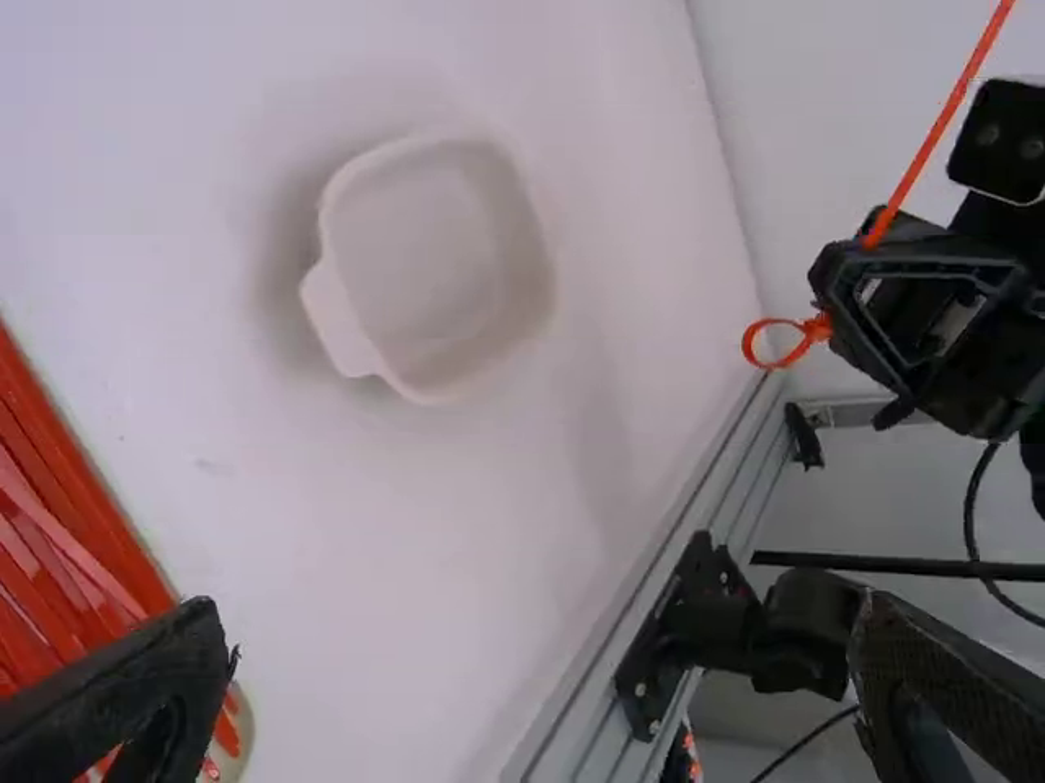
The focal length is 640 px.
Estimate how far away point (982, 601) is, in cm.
86.2
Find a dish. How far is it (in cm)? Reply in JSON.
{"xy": [428, 269], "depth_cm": 42.0}
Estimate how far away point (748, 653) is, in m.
0.483
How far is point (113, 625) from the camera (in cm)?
25.5
